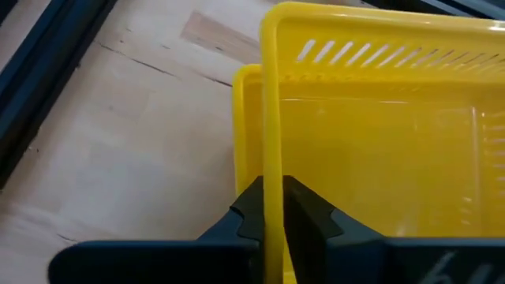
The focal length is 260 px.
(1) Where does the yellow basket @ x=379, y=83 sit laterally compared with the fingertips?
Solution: Right: 5.9 centimeters.
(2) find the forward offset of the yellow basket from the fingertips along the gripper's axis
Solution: 4.8 centimeters.
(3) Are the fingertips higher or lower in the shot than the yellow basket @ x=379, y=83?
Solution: Lower.
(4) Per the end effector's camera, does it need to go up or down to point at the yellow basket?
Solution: Up.
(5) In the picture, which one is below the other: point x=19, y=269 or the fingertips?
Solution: Point x=19, y=269.
